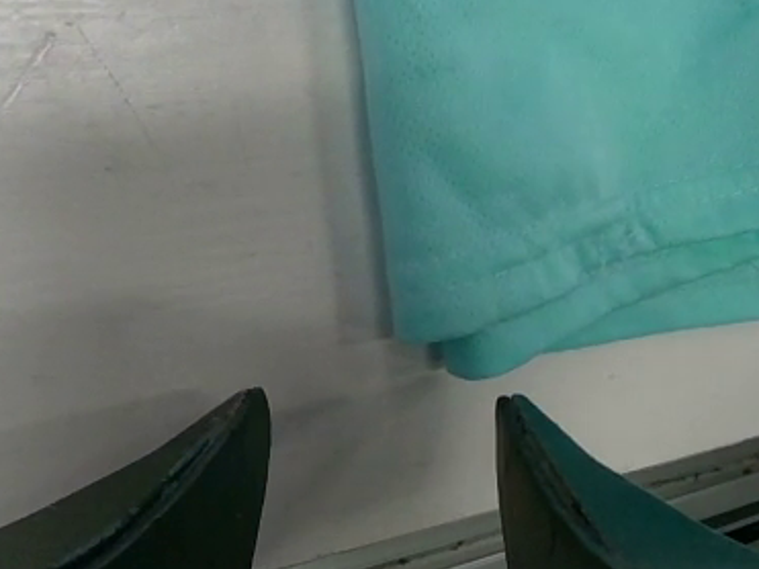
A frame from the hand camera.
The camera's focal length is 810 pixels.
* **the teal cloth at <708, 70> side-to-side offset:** Right 7 cm
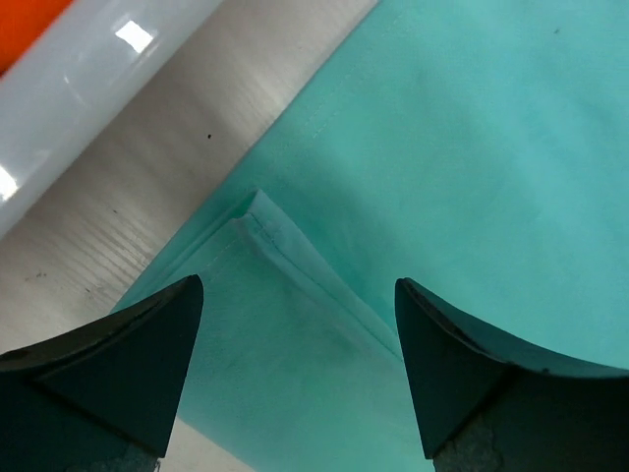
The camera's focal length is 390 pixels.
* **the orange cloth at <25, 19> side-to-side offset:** Left 10 cm
